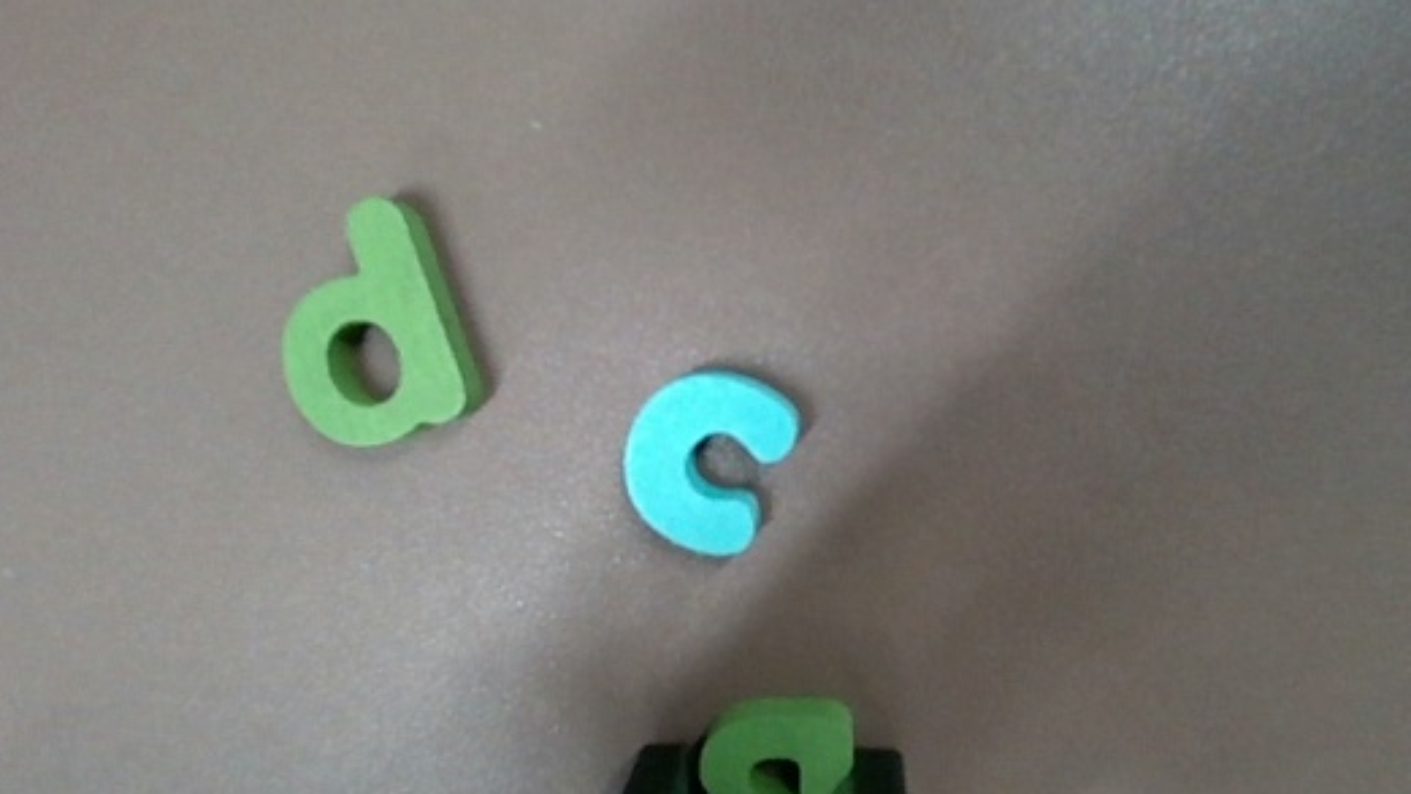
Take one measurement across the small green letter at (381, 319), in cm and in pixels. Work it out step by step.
Physical span ≈ 2.5 cm
Opposite edges: (285, 355), (450, 294)
Span in the image = √((450 - 285)² + (355 - 294)²) = 176 px
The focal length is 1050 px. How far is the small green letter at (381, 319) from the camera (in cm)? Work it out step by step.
Distance = focal length × physical span / span in the image = 1050 × 2.5 / 176 = 14.9 cm
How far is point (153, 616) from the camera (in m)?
0.158
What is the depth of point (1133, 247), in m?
0.147
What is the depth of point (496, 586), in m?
0.156
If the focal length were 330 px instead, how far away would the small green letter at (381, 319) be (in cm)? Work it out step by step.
Distance = focal length × physical span / span in the image = 330 × 2.5 / 176 = 4.7 cm
